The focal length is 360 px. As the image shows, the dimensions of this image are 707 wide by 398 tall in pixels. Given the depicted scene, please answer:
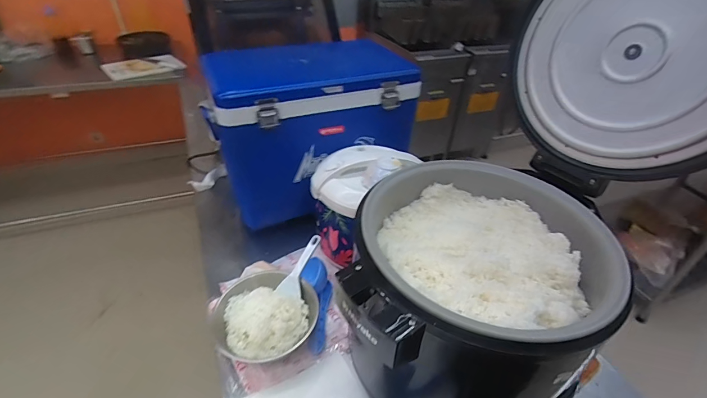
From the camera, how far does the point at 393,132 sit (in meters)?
0.938

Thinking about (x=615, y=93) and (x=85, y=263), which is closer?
(x=615, y=93)

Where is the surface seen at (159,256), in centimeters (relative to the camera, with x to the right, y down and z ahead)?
(-115.2, 33.8, 214.7)

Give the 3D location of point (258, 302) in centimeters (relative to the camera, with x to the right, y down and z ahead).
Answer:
(-18.4, 20.0, 70.3)

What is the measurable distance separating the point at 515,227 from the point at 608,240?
0.422ft

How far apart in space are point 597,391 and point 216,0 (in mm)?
1388

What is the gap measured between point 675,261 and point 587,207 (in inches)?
70.90

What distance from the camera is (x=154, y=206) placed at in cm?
247.7

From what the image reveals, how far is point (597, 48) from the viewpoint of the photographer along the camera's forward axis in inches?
22.51

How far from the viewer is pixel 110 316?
1.872 metres

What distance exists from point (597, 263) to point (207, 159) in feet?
3.885

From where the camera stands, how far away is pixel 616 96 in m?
0.534

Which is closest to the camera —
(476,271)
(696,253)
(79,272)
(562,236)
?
(476,271)

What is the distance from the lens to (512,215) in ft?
2.032

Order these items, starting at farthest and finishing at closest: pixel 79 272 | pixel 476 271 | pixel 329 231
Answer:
pixel 79 272
pixel 329 231
pixel 476 271

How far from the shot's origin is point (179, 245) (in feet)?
7.151

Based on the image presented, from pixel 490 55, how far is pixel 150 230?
2393 millimetres

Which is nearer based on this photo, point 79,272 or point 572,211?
point 572,211

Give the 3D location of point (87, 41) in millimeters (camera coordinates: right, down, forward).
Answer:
(-1599, -949, 2179)

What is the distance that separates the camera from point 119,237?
88.43 inches

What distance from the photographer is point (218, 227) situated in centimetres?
113.4

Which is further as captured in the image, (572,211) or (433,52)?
(433,52)

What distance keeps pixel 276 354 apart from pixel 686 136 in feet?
2.317
